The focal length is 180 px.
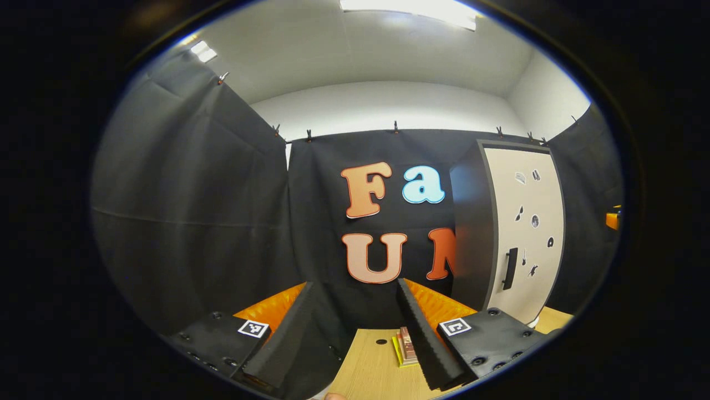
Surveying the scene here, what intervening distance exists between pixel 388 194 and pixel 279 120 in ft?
6.341

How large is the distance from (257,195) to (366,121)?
4.886ft

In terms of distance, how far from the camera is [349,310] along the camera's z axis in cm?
90.2

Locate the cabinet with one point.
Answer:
(523,234)

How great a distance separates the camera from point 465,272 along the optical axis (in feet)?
1.846

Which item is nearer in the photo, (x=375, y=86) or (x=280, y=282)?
(x=280, y=282)

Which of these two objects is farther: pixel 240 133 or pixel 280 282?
pixel 280 282

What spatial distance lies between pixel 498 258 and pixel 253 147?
41.55 inches

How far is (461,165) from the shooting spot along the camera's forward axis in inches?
24.14

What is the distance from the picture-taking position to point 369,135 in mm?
1105

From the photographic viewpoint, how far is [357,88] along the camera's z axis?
187.5 cm

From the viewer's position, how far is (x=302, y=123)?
6.192 feet

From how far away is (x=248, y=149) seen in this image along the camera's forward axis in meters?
0.649

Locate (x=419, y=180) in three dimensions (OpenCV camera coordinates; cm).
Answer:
(36.9, -13.7, 95.2)

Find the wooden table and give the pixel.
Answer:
(372,372)

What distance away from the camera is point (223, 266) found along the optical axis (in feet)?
1.399

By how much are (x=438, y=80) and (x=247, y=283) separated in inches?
116.35

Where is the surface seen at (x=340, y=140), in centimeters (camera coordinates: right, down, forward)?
(-9.3, -47.7, 113.7)

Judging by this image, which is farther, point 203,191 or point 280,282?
point 280,282
